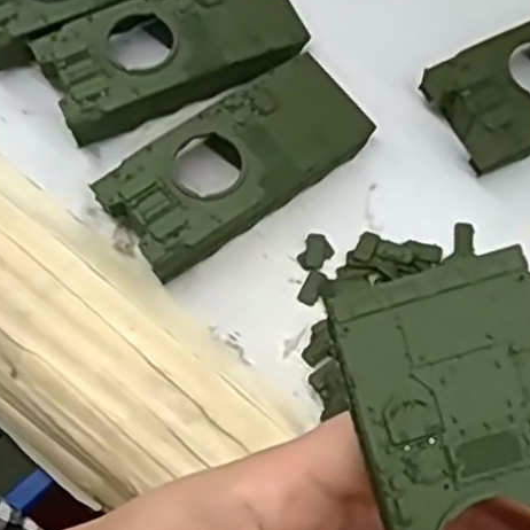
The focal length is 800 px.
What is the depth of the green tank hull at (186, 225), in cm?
31.3
